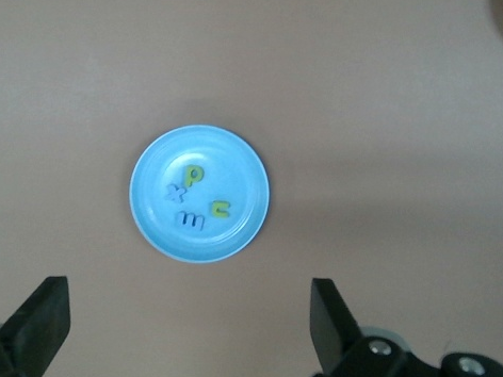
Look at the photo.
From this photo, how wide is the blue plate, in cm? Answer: 20
